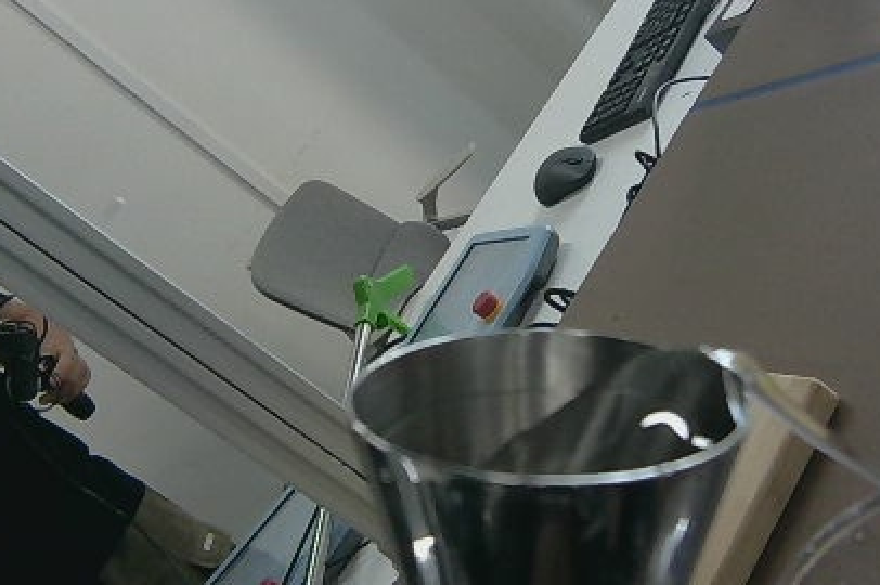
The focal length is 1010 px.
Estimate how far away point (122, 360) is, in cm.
63.3
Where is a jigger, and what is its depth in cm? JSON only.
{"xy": [549, 566], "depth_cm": 17.1}
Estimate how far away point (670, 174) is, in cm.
79.3
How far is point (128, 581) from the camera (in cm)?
153.4
